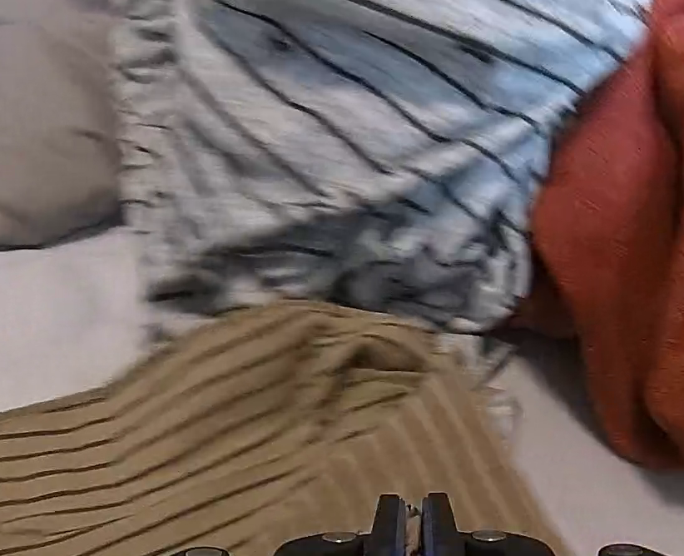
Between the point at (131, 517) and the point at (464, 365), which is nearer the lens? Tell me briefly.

The point at (131, 517) is the nearer one.

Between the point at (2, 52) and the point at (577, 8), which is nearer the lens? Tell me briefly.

The point at (577, 8) is the nearer one.

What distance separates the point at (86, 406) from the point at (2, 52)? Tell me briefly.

About 334 mm apart.

